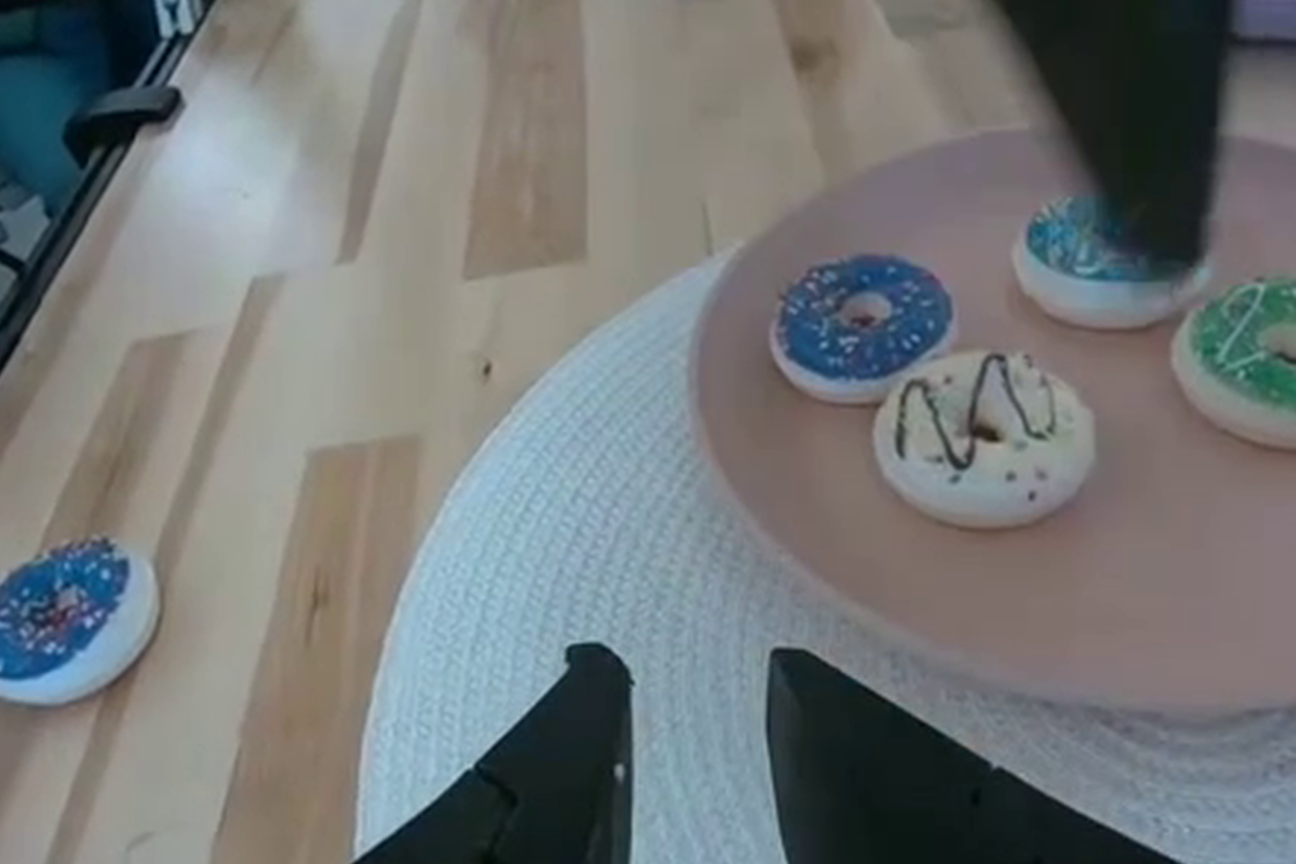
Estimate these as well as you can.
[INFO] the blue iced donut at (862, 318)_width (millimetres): 48
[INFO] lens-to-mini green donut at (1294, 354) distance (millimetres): 225
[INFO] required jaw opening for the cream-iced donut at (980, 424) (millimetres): 50
